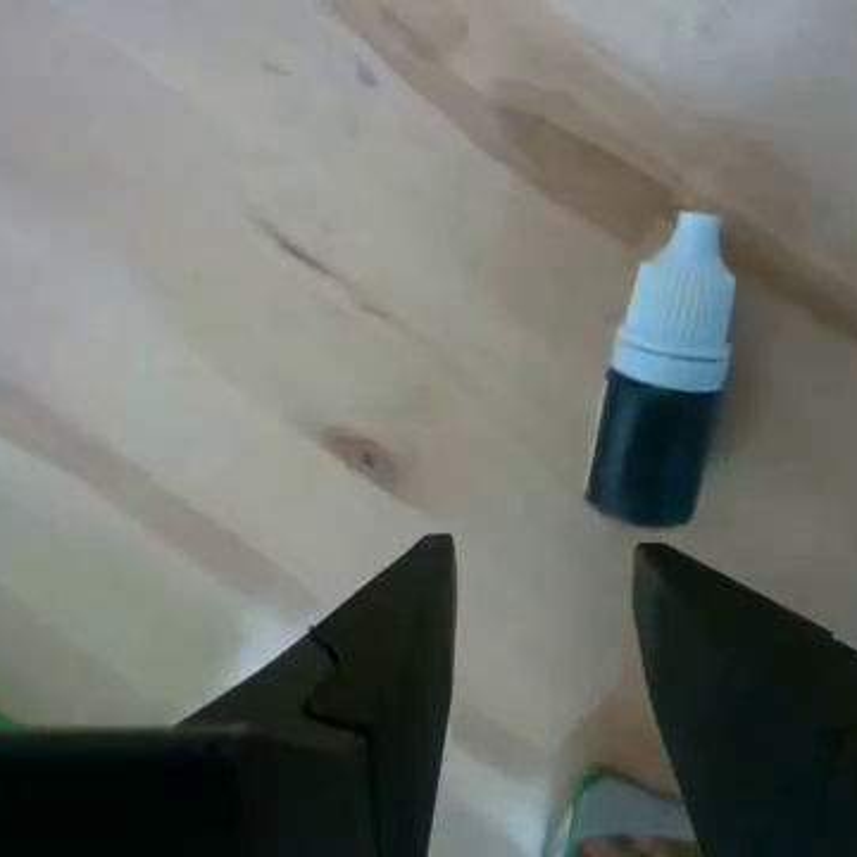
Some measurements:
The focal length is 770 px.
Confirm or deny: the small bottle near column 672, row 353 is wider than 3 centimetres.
nope

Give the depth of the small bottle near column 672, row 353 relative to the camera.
Its depth is about 11.5 centimetres.

